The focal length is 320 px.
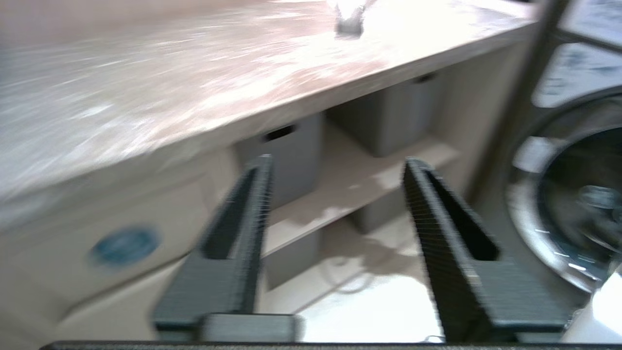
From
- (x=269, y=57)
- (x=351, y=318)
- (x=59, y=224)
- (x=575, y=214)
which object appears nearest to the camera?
(x=59, y=224)

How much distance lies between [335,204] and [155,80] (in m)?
0.54

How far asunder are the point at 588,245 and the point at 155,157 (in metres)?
1.02

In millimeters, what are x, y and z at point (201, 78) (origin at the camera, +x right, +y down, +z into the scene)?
(-181, -169, 525)

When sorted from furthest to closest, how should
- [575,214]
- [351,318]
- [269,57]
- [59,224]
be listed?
1. [351,318]
2. [575,214]
3. [269,57]
4. [59,224]

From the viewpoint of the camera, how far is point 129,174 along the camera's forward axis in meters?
0.38

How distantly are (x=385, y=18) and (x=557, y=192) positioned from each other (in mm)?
635

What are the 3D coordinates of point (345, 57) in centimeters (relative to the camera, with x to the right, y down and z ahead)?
(6.3, -22.2, 57.1)

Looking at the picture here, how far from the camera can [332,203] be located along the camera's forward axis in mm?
884

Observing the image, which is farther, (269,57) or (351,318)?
(351,318)

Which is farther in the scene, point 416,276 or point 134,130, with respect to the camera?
point 416,276

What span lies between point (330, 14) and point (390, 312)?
0.95 m

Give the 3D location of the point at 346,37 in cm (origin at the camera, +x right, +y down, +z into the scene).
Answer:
(7.2, -28.7, 63.6)

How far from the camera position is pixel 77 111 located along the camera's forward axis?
46.3 cm

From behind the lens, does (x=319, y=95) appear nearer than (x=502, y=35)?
Yes

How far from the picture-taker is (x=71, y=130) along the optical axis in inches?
16.91

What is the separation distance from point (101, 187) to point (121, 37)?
45.3cm

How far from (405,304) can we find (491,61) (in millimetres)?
817

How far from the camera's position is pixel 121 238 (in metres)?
0.48

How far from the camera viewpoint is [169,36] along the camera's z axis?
0.66 m

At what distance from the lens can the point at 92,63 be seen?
575 millimetres

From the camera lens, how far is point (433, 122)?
1055 mm

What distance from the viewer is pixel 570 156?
767 millimetres
